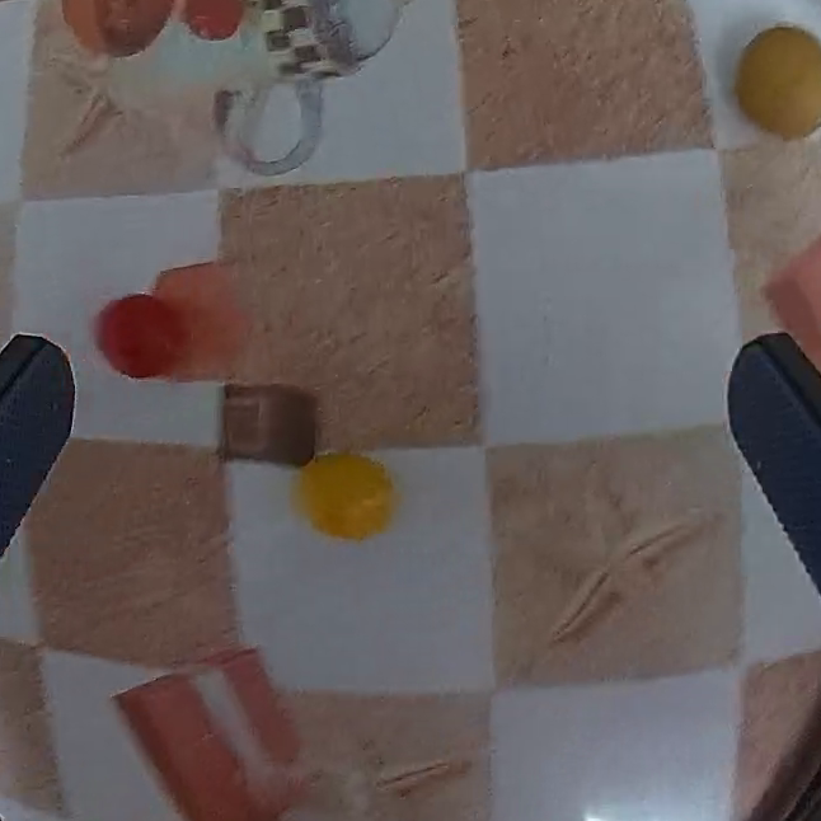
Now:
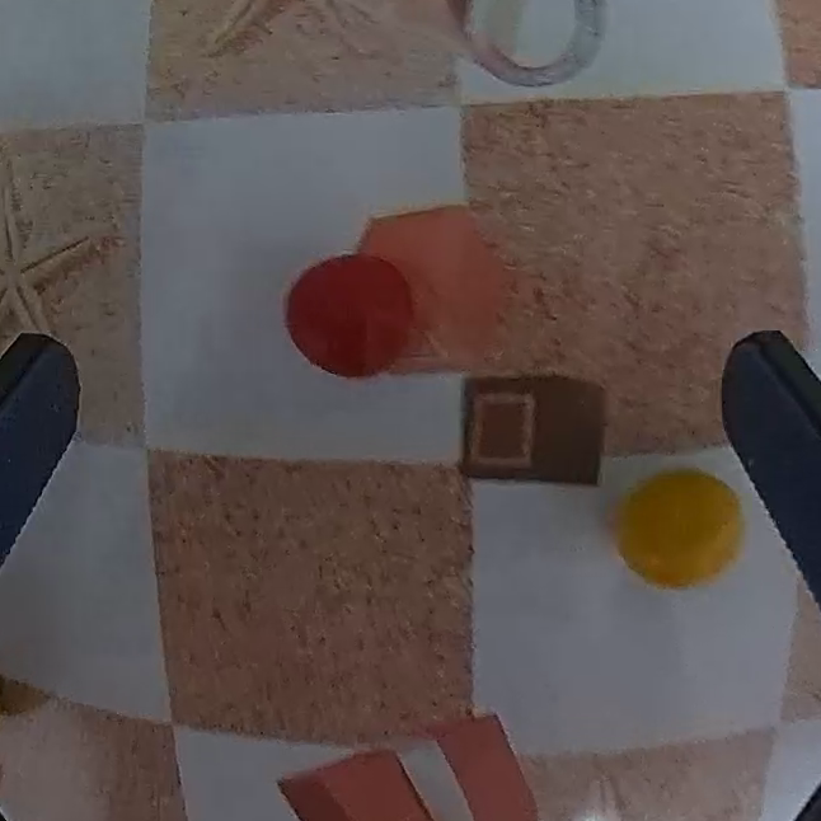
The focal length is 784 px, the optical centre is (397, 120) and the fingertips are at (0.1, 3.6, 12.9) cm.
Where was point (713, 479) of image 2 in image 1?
[375, 463]
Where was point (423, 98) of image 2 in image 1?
[195, 185]
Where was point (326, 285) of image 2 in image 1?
[125, 318]
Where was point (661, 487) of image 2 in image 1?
[342, 470]
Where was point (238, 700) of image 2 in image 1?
[81, 628]
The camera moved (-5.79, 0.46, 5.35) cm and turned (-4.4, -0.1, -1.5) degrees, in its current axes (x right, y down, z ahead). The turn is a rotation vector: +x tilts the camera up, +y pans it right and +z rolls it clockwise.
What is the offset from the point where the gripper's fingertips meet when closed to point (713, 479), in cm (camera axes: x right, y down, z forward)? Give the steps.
Match in image 1: (375, 463)
Lens distortion: too large to triangulate
Estimated depth: about 11.6 cm
Right of the camera: about 5.4 cm
Down from the camera: about 6.2 cm
Offset = (right, down, depth) - fingertips = (5.4, 6.2, 11.6) - (0.1, 3.6, 12.9) = (5.3, 2.6, -1.3) cm
Between the fingers? no
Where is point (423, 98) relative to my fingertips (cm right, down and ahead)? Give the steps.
Match in image 1: (195, 185)
Lens distortion: small
Without the rotation = (195, 185) rotated by (4.4, 0.1, 1.5) degrees = (196, 119)
Disparity in x = 196 - 423 = -227 px
Pixels from centre = 196 - 397 = -201 px
Depth = (focal length * move right - pixels from centre * move ahead) / disparity = (784 * (-5.79) - (-201) * 5.35) / (-227) = (-4539.36 - (-1075.35)) / (-227) = -3464.01 / (-227) = 15.3 cm
Right of the camera = (x - centre x) * depth / focal length = (423 - 397) * 15.3 / 784 = 0.5 cm
Down from the camera = (y - centre y) * depth / focal length = (98 - 120) * 15.3 / 784 = -0.4 cm
Offset = (right, down, depth) - fingertips = (0.5, -0.4, 15.3) - (0.1, 3.6, 12.9) = (0.4, -4.0, 2.4) cm
Between the fingers? no
